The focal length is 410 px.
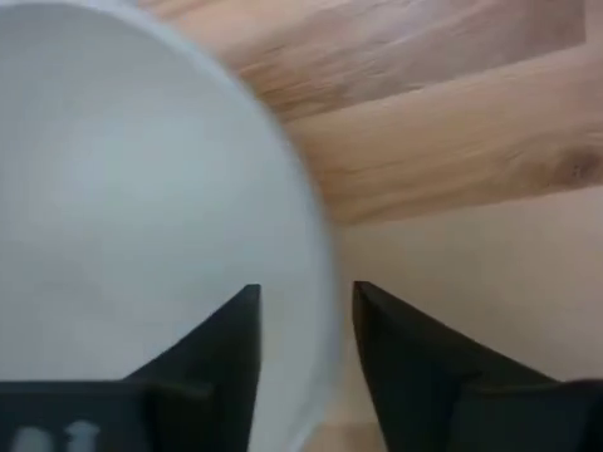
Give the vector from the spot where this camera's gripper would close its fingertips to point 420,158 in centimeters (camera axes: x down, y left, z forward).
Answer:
(-4.4, -4.1, 4.0)

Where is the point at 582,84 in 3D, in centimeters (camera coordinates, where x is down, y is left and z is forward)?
(-4.3, -8.6, 13.2)

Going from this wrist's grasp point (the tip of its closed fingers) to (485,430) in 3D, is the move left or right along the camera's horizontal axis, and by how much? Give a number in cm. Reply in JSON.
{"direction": "right", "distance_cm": 2.3}

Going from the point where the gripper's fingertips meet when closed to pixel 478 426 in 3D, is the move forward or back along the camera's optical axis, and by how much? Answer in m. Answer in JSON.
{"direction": "back", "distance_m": 0.055}

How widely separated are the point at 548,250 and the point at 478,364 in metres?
0.102

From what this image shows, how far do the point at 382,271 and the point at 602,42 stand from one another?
0.099 m

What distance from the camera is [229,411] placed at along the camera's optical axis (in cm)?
6.4

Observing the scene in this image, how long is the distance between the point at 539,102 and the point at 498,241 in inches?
1.88

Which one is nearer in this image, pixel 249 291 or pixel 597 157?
pixel 249 291

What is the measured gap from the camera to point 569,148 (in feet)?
0.451

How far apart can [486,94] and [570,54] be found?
24 millimetres

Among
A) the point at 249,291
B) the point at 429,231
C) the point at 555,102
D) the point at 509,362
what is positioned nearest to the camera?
the point at 509,362

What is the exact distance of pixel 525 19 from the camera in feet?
0.429

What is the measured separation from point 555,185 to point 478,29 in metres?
0.057

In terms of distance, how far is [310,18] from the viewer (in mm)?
145

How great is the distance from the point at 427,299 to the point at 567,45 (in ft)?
0.312

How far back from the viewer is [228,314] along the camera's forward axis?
0.083 metres

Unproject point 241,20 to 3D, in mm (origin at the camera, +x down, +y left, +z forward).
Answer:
(-77, 23, 151)

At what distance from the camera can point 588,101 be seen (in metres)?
0.133

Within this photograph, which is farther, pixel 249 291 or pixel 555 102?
pixel 555 102

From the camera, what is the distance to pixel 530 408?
45mm

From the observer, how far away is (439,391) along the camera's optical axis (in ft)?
0.210

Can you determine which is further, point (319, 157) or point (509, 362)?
point (319, 157)

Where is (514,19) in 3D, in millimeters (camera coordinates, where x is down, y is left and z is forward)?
(-64, -65, 131)

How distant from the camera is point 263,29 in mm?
150

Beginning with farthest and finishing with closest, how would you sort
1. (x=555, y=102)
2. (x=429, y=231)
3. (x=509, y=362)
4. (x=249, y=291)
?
1. (x=429, y=231)
2. (x=555, y=102)
3. (x=249, y=291)
4. (x=509, y=362)

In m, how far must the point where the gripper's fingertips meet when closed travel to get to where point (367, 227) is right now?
0.060
